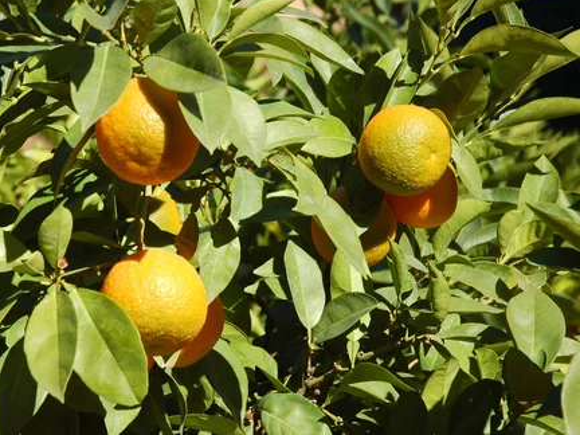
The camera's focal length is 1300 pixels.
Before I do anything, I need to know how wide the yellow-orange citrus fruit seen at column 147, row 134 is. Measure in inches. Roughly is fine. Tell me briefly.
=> 3 in, roughly.
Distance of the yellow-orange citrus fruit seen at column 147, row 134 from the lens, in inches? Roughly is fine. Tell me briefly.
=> 35 in or so.
